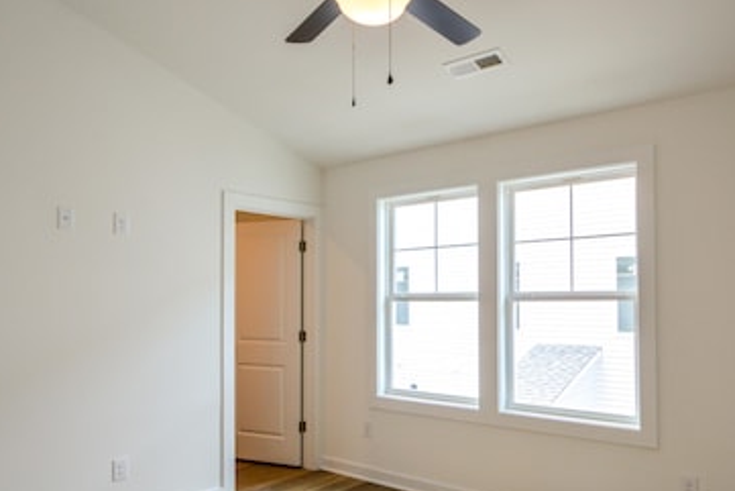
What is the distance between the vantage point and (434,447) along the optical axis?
394 centimetres

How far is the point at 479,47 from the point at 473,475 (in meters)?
2.71

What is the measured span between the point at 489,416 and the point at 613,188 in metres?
1.66

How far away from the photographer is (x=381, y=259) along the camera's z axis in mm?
4430

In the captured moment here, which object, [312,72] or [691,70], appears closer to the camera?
[691,70]

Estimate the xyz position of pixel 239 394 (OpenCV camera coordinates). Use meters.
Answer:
(-1.13, 1.34, 5.03)

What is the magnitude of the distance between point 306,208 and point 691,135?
2808mm

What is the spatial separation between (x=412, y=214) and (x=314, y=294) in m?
1.06

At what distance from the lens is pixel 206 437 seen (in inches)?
152

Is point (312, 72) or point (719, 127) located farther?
point (312, 72)

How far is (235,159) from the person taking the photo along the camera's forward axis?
13.7 feet

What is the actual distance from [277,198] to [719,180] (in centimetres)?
297

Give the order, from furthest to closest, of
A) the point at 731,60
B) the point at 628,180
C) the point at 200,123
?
1. the point at 200,123
2. the point at 628,180
3. the point at 731,60

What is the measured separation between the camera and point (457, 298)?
4004mm

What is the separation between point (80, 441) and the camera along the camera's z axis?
10.8 feet

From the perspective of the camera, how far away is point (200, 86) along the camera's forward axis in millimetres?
3960

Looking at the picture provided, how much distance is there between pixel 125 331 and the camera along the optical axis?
3.53m

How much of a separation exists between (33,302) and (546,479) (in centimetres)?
316

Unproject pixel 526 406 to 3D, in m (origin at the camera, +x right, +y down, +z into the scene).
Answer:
(1.05, 1.07, 3.59)

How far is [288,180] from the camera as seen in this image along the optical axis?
4.53 m

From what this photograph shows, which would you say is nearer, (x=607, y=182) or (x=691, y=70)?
(x=691, y=70)

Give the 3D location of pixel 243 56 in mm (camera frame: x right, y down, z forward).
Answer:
(-731, -1121, 3523)

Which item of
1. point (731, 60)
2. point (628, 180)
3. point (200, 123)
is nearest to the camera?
point (731, 60)
